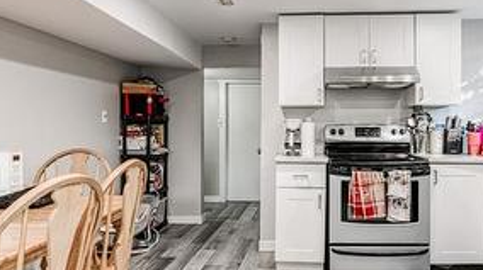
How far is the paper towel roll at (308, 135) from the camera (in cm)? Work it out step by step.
Endpoints: (307, 118), (308, 157)
Actual size ≈ 35.4 cm
Size in pixels = √((308 − 307)² + (157 − 118)²) = 39 px
Focal length ≈ 420 px
Distance = focal length × actual size ÷ size in pixels = 420 × 35.4 ÷ 39 = 381.2 cm
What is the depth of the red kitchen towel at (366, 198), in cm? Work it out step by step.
Endpoints: (366, 169), (366, 221)
Actual size ≈ 40.0 cm
Size in pixels = 221 − 169 = 52 px
Distance = focal length × actual size ÷ size in pixels = 420 × 40.0 ÷ 52 = 323.1 cm
